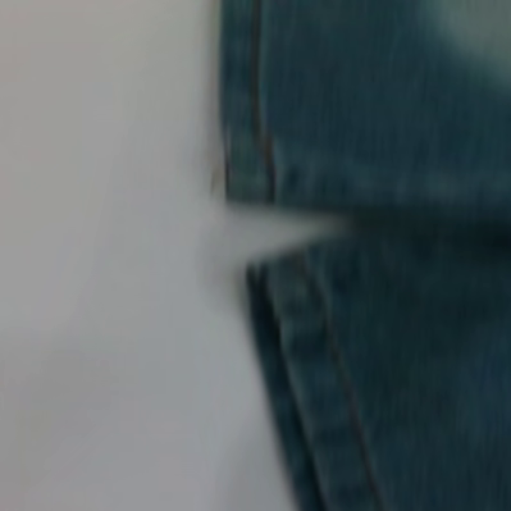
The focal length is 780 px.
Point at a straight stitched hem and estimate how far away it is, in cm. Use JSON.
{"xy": [311, 396], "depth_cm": 25.9}
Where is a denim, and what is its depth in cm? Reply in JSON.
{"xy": [474, 355], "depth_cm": 26.2}
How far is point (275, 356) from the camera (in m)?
0.26
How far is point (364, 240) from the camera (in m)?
0.28
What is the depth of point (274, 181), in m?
0.28
